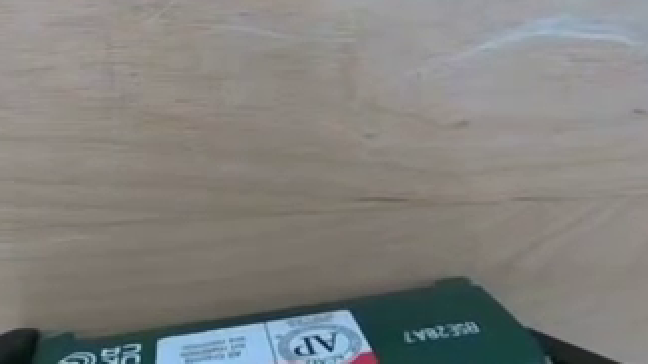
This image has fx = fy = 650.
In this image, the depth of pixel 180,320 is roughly 108 mm.
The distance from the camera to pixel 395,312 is 97 mm.
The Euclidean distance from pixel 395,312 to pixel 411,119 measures 31 mm.
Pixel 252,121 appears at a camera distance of 103 mm.
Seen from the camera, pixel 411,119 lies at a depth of 109 mm.
